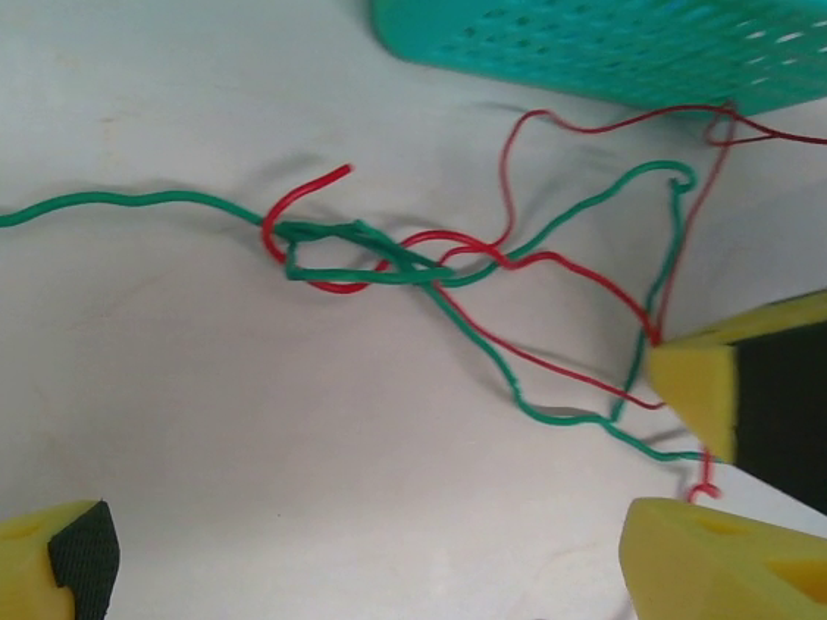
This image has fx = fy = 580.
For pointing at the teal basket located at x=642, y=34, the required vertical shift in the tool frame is up.
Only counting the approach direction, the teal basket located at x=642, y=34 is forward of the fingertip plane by 5.0 in.
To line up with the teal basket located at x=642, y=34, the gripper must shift right.
